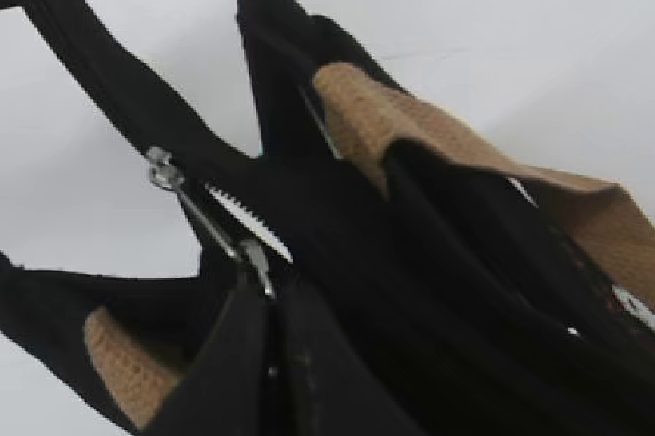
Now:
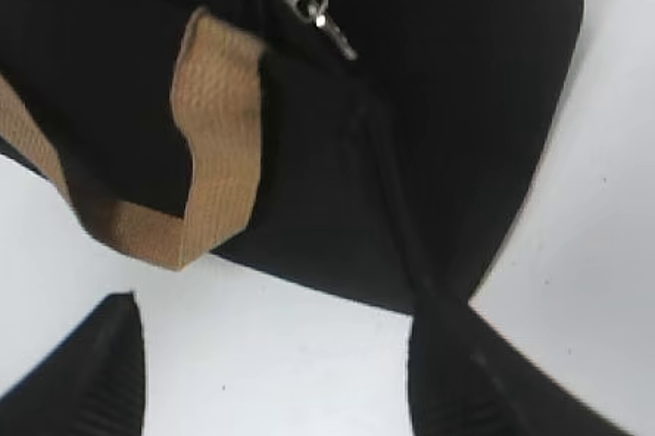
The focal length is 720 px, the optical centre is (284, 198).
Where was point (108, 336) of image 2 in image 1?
on the gripper
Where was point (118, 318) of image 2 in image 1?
on the gripper
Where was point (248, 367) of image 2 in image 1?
out of view
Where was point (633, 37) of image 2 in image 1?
out of view
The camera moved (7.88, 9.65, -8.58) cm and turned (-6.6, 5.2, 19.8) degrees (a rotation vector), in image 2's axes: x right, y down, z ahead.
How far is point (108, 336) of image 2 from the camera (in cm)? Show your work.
Match in image 1: it moves with the camera, so can't triangulate
Depth by eye ≈ 9.9 cm
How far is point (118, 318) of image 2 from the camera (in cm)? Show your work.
Match in image 1: it moves with the camera, so can't triangulate
Depth by eye ≈ 10.5 cm
